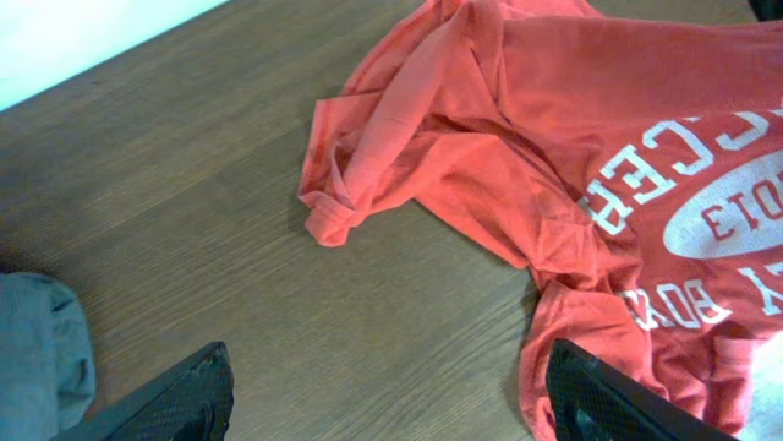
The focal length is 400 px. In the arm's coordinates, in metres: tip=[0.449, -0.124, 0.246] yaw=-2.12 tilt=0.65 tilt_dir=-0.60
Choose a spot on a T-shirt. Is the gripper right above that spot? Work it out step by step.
T-shirt: pixel (575, 129)
Going straight down, the gripper lands at: (381, 315)
Gap right in the picture ≈ 0.157 m
Gap up in the picture ≈ 0.150 m
Picture right, in the arm's axes = (cos(yaw), sin(yaw)) = (cos(-2.12), sin(-2.12)) = (-0.522, -0.853)
Picture up, in the arm's axes = (-sin(yaw), cos(yaw)) = (0.853, -0.522)
Move = gap right · picture right + gap up · picture up = 0.157 · (-0.522, -0.853) + 0.150 · (0.853, -0.522) = (0.046, -0.212) m
New position = tip + move = (0.449, -0.124) + (0.046, -0.212) = (0.495, -0.336) m
Length of the move = √(0.046² + (-0.212)²) = 0.217 m
Lined up (within 0.02 m)? 0.217 ≥ 0.02, so no
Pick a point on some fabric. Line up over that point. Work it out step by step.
Fabric: pixel (47, 368)
Going straight down, the gripper lands at: (381, 315)
Gap right in the picture ≈ -0.239 m
Gap up in the picture ≈ -0.036 m
Picture right, in the arm's axes = (cos(yaw), sin(yaw)) = (cos(-2.12), sin(-2.12)) = (-0.522, -0.853)
Picture up, in the arm's axes = (-sin(yaw), cos(yaw)) = (0.853, -0.522)
Move = gap right · picture right + gap up · picture up = -0.239 · (-0.522, -0.853) + (-0.036) · (0.853, -0.522) = (0.094, 0.223) m
New position = tip + move = (0.449, -0.124) + (0.094, 0.223) = (0.543, 0.099) m
Length of the move = √(0.094² + 0.223²) = 0.242 m
Lined up already (within 0.02 m)? 0.242 ≥ 0.02, so no
